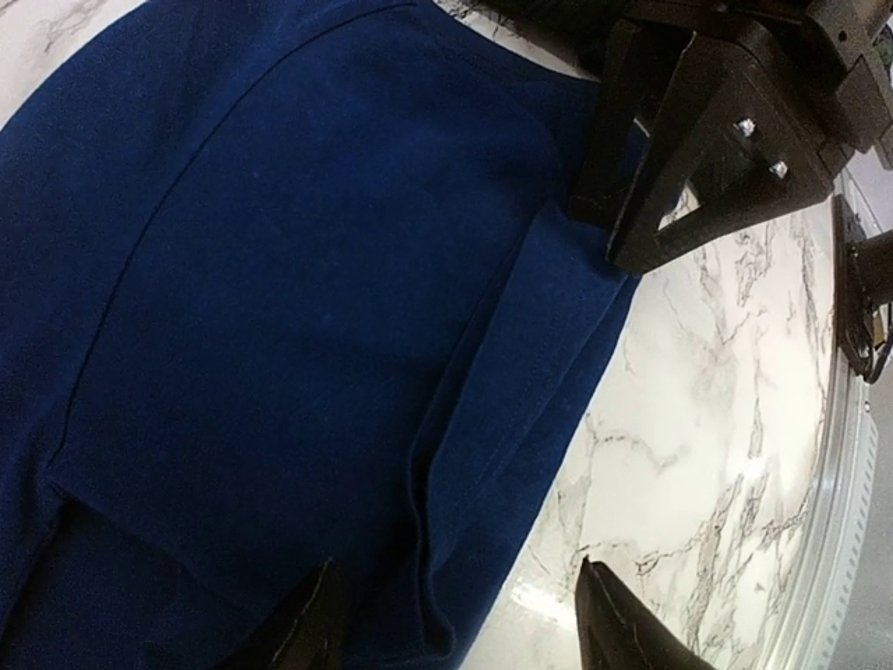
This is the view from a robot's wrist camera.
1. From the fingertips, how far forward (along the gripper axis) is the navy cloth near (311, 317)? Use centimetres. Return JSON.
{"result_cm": 5.3}
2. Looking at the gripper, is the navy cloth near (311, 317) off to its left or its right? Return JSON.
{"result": "left"}
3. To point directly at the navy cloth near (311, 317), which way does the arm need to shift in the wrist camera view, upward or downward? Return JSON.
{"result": "up"}
